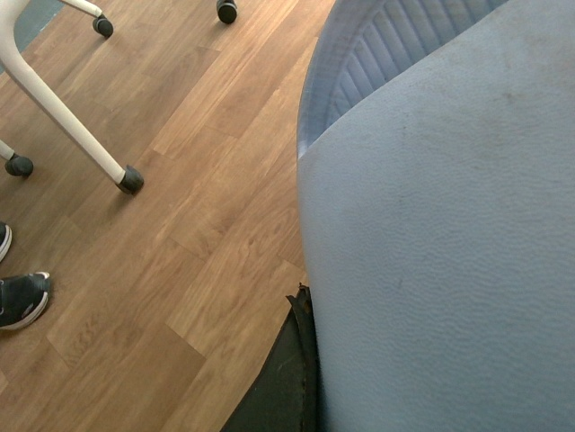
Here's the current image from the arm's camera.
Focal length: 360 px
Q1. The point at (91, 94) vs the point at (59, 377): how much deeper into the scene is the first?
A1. About 15.3 in.

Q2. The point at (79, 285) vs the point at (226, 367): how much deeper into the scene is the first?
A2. About 6.9 in.

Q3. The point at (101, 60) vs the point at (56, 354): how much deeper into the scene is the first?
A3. About 17.4 in.

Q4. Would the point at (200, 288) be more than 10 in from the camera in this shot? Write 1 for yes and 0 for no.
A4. 1

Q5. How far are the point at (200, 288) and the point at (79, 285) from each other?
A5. About 11.4 in.

